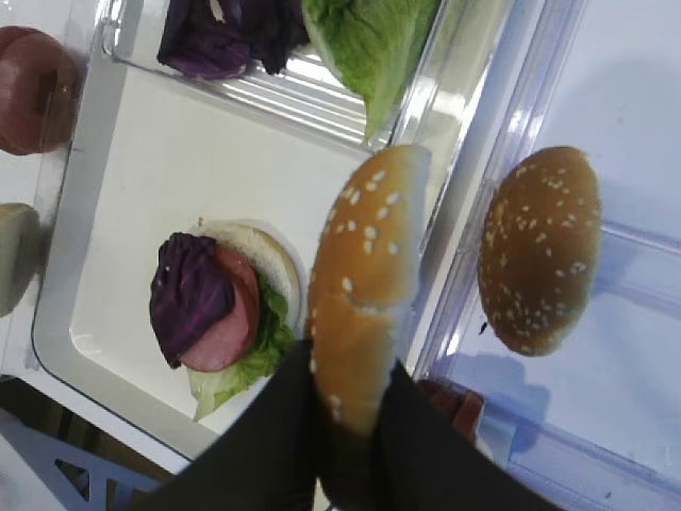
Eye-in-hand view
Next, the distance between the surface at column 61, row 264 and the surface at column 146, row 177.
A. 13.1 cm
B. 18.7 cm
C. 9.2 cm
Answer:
C
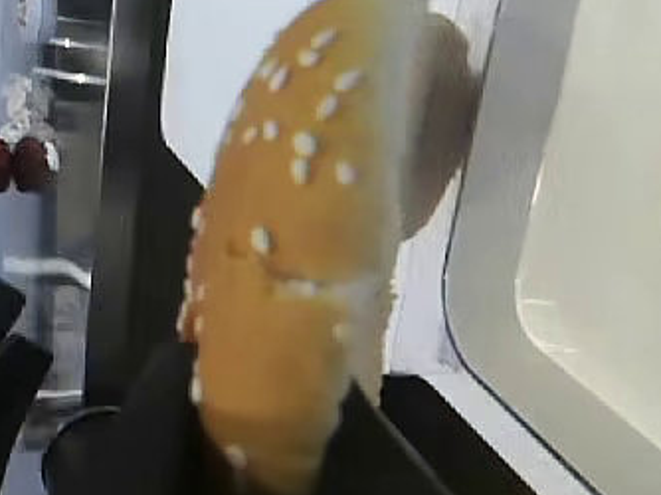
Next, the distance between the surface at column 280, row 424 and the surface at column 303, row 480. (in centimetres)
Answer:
0.6 cm.
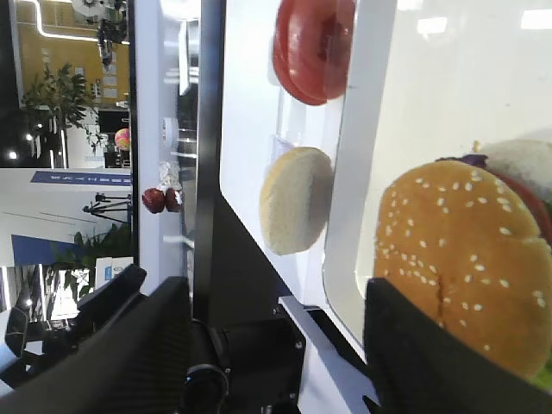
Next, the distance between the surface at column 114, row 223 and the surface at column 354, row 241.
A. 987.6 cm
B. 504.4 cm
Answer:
B
